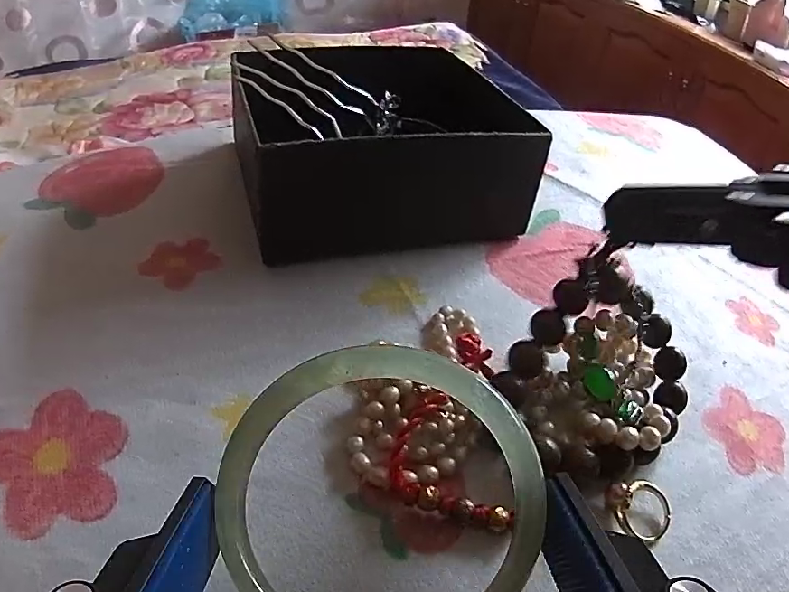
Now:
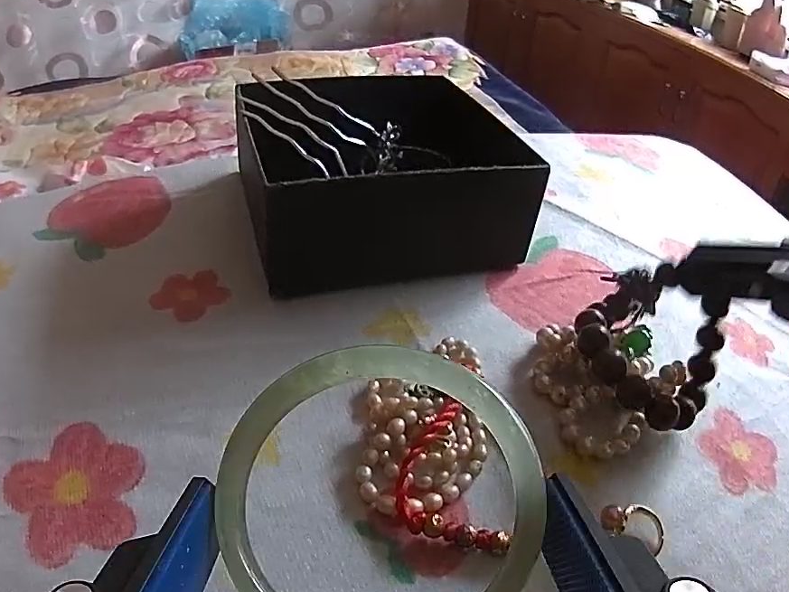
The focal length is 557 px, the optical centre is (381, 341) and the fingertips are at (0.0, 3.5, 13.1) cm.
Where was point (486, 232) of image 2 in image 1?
[485, 200]
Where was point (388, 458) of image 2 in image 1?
[381, 428]
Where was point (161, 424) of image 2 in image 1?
[145, 392]
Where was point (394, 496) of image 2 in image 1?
[388, 468]
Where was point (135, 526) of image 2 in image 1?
[114, 498]
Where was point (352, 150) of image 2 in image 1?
[350, 119]
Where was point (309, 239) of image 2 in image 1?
[303, 203]
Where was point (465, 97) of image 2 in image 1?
[466, 67]
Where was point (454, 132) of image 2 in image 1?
[453, 105]
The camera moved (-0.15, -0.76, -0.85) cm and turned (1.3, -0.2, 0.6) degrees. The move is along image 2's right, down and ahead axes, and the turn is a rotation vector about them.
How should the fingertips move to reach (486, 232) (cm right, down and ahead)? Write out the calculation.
In image 1: (485, 200)
Lens distortion: too large to triangulate
Estimated depth ~ 24.9 cm
Right of the camera ~ 4.8 cm
Down from the camera ~ -5.0 cm
Offset = (right, down, depth) - fingertips = (4.8, -5.0, 24.9) - (0.0, 3.5, 13.1) = (4.8, -8.5, 11.8) cm
Would the fingertips close on that exact spot? no
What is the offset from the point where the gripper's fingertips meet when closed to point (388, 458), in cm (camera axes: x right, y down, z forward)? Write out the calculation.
In image 1: (381, 428)
Lens distortion: too large to triangulate
Estimated depth ~ 18.3 cm
Right of the camera = (x - centre x) * depth / focal length = (388 - 381) * 18.3 / 557 = 0.2 cm
Down from the camera = (y - centre y) * depth / focal length = (458 - 341) * 18.3 / 557 = 3.8 cm
Offset = (right, down, depth) - fingertips = (0.2, 3.8, 18.3) - (0.0, 3.5, 13.1) = (0.2, 0.3, 5.2) cm
Would the fingertips close on that exact spot? no
